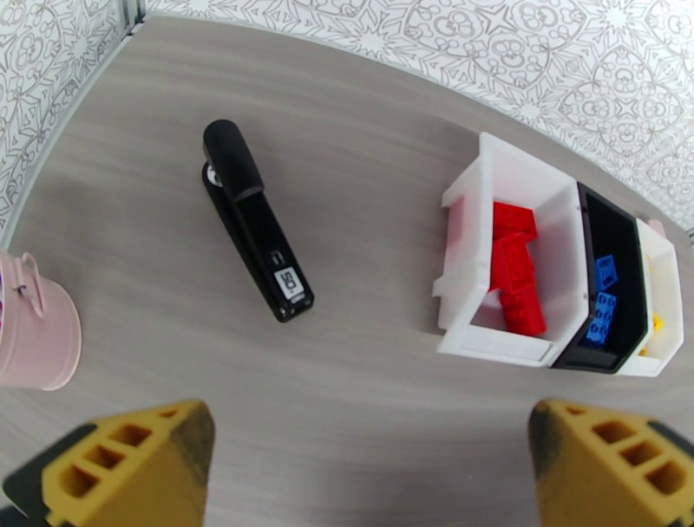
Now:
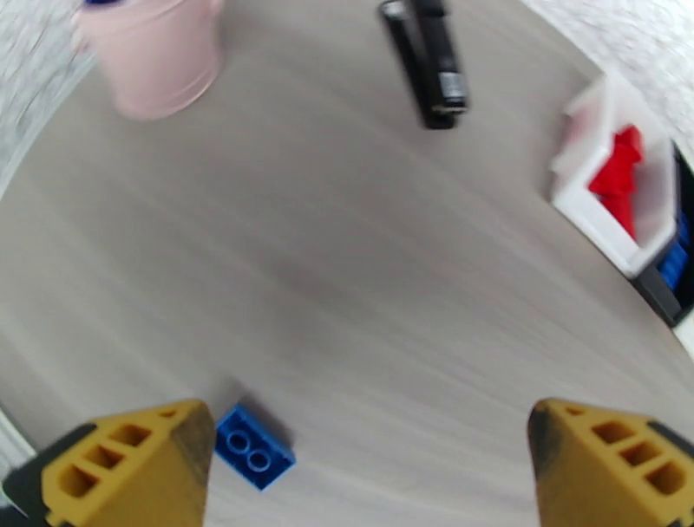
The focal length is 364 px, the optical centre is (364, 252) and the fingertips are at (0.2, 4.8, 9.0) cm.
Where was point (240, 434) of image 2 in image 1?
out of view
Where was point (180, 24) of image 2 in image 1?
[29, 341]
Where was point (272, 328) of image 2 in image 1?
out of view
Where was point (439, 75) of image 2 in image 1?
[273, 274]
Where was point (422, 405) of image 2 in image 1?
out of view
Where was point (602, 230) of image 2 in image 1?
[502, 352]
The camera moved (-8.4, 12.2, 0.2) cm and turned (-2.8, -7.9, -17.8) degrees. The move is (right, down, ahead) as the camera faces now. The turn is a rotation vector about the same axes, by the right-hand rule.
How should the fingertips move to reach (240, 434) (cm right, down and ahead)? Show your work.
Match in image 1: out of view, so can't triangulate
Depth by eye ≈ 17.8 cm
Right of the camera ≈ -7.2 cm
Down from the camera ≈ 10.5 cm
Offset = (right, down, depth) − fingertips = (-7.2, 10.5, 17.8) − (0.2, 4.8, 9.0) = (-7.4, 5.7, 8.8) cm
Between the fingers? no
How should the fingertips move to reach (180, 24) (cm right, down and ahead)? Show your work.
Match in image 1: (29, 341)
Lens distortion: too large to triangulate
Depth by eye ≈ 15.4 cm
Right of the camera ≈ -10.6 cm
Down from the camera ≈ -13.1 cm
Offset = (right, down, depth) − fingertips = (-10.6, -13.1, 15.4) − (0.2, 4.8, 9.0) = (-10.8, -17.9, 6.4) cm
Between the fingers? no
